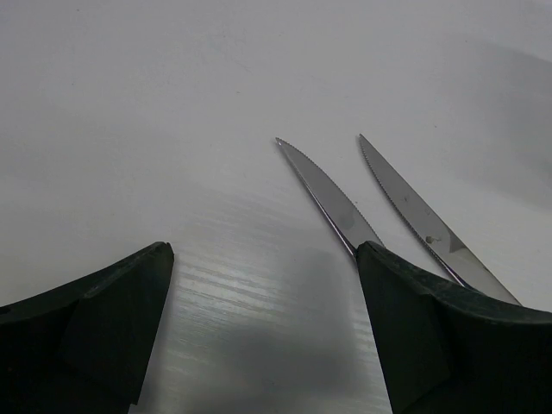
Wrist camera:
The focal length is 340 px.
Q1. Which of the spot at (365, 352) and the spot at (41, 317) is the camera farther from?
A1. the spot at (365, 352)

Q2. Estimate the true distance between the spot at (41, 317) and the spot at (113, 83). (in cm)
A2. 14.8 cm

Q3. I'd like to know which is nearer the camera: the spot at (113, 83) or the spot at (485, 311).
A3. the spot at (485, 311)

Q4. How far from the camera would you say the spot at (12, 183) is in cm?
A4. 15.5 cm

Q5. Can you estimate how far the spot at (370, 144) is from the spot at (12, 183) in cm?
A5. 17.8 cm

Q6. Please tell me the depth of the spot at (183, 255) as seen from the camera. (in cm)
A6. 15.2 cm

